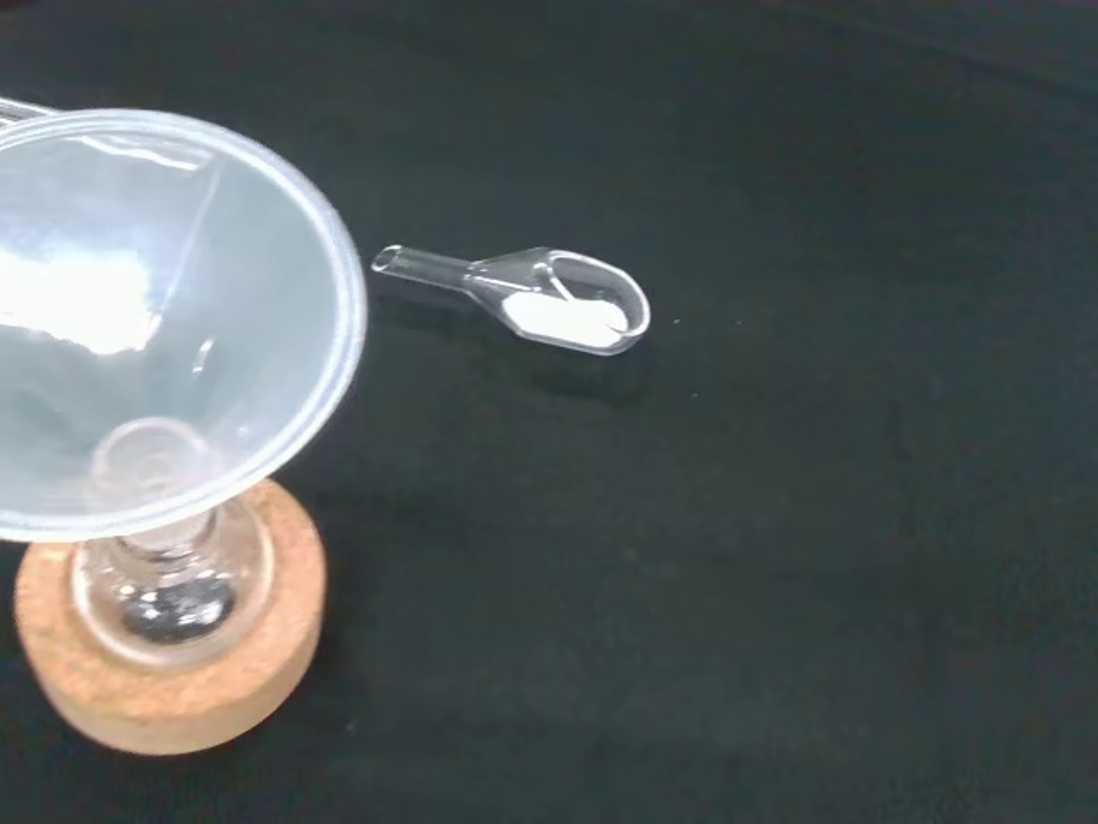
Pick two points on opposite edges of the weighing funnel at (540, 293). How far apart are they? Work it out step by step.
True span ≈ 10.9 cm
Opposite edges: (379, 253), (648, 320)
Apparent span = √((648 - 379)² + (320 - 253)²) = 277 px
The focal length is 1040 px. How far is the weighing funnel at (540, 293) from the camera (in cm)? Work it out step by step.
Distance = focal length × true span / apparent span = 1040 × 10.9 / 277 = 40.9 cm
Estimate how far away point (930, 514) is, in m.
0.400
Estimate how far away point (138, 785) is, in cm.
28.8
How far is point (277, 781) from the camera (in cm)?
29.5
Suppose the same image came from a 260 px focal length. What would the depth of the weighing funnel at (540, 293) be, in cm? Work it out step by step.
Distance = focal length × true span / apparent span = 260 × 10.9 / 277 = 10.2 cm
